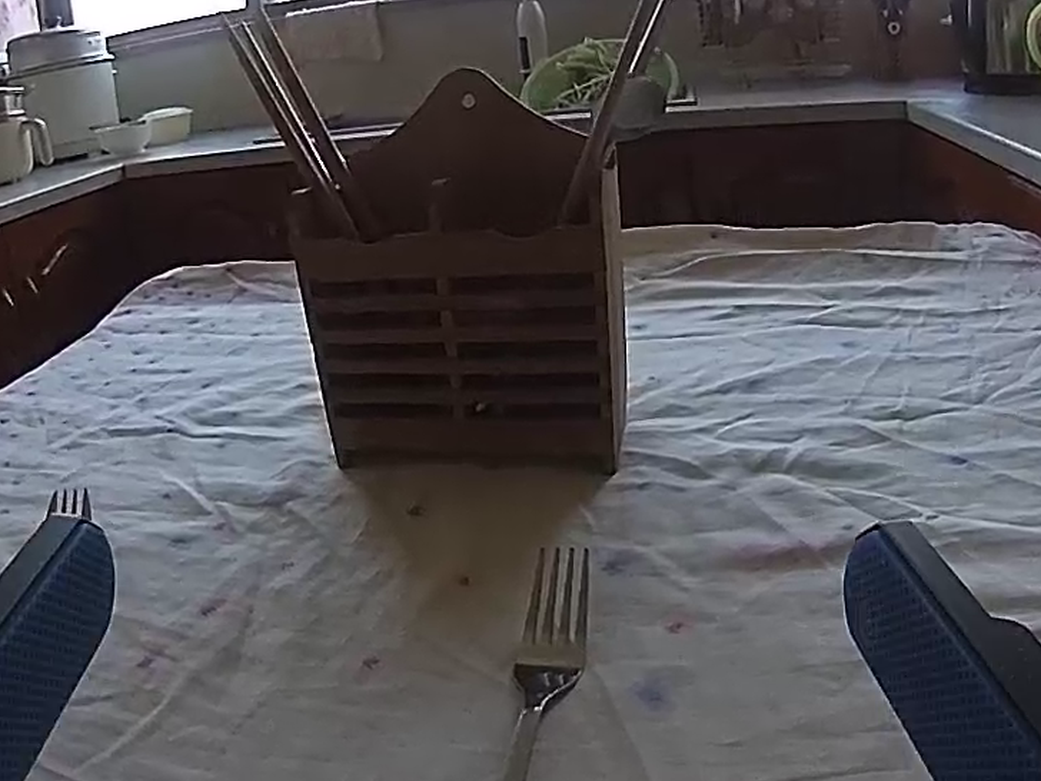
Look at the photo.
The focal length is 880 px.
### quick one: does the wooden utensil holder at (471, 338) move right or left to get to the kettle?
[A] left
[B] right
[B]

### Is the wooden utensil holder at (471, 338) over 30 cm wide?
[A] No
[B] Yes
[A]

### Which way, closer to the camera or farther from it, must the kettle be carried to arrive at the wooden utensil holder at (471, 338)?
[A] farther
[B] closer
[B]

